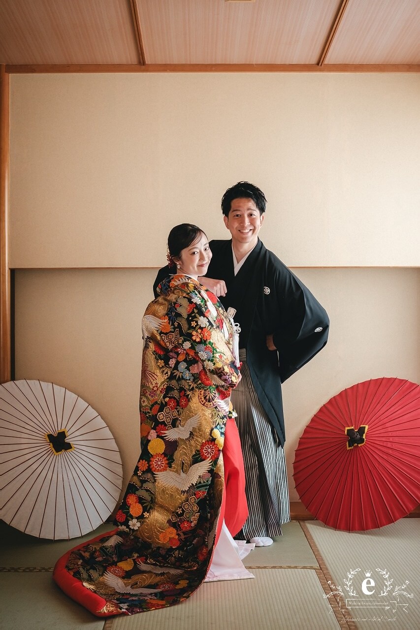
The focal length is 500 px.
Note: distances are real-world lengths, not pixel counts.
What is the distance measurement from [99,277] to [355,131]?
1.93 m

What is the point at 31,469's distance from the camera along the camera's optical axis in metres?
2.84

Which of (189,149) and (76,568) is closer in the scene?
(76,568)

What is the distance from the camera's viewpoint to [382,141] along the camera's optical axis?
3176 millimetres

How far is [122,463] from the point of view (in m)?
3.35

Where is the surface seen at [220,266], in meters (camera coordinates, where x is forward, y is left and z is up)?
(3.00, -0.07, 0.29)

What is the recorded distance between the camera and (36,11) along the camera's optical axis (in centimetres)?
276

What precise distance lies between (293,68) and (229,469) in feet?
8.14

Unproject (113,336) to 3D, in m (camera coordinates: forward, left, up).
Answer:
(3.36, 0.66, -0.14)

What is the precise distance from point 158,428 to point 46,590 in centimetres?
88

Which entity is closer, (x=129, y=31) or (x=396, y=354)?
(x=129, y=31)

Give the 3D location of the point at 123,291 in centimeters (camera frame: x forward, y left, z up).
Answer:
(337, 59, 16)

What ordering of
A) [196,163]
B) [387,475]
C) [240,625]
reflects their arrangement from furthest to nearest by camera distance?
[196,163] > [387,475] > [240,625]

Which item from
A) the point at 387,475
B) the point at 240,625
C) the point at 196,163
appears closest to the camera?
the point at 240,625

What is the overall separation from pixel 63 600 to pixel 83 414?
3.88 feet

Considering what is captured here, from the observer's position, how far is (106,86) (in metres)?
3.17

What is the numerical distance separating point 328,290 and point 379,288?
0.36 m

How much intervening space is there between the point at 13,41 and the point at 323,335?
255 cm

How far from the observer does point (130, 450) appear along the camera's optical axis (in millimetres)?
3369

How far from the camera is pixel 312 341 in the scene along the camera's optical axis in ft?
9.59

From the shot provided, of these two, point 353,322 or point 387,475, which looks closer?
point 387,475

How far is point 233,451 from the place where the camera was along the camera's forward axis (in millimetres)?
2516

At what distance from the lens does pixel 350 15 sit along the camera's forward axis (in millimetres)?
2799
